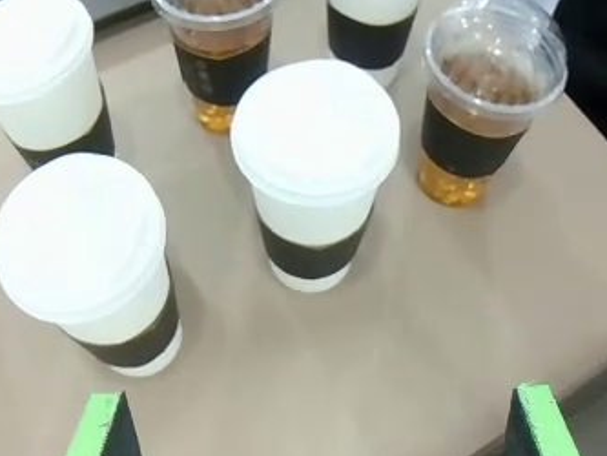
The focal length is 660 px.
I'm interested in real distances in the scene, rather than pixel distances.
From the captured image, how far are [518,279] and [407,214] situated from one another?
0.326 feet

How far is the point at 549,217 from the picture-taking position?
0.505m

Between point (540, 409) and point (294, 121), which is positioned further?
point (294, 121)

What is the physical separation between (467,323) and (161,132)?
28.9 cm

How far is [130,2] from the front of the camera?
1.994ft

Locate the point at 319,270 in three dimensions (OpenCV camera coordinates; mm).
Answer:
(11, 28, 435)

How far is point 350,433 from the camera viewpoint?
0.425 metres

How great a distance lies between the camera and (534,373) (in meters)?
0.445

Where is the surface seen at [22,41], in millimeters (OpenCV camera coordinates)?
(-172, -113, 369)

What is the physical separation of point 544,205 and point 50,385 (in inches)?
15.87

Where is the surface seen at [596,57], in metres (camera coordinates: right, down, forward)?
(0.299, -0.174, 0.614)

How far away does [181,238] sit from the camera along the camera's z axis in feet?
1.614

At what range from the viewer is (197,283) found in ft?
1.560

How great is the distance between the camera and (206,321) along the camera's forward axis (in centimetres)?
46.2

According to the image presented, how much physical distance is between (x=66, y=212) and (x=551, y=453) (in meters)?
0.266

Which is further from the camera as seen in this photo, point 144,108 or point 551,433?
point 144,108

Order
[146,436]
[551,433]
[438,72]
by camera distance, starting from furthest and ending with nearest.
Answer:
[146,436] → [438,72] → [551,433]

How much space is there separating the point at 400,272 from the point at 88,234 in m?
0.249

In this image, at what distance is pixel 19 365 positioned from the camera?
442mm

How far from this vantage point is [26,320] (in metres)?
0.459

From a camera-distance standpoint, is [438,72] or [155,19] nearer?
[438,72]

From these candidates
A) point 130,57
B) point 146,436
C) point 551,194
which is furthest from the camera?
point 130,57

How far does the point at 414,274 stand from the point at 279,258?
112 millimetres
